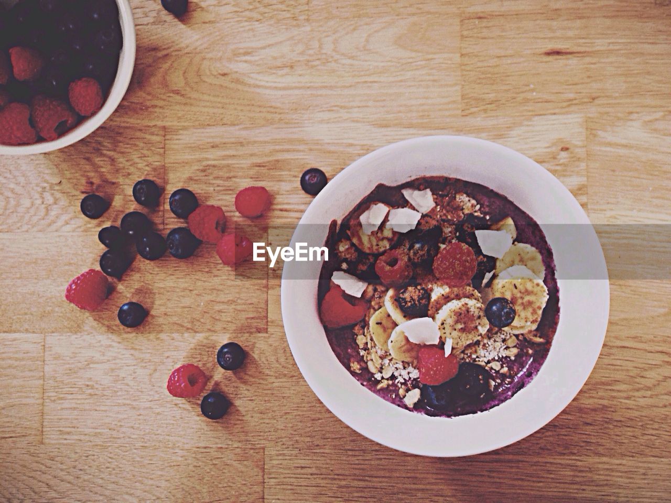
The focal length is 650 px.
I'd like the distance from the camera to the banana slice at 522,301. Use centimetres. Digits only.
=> 32.1
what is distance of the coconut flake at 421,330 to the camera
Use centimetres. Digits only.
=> 32.1
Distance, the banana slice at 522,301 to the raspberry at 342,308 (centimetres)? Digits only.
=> 9.0
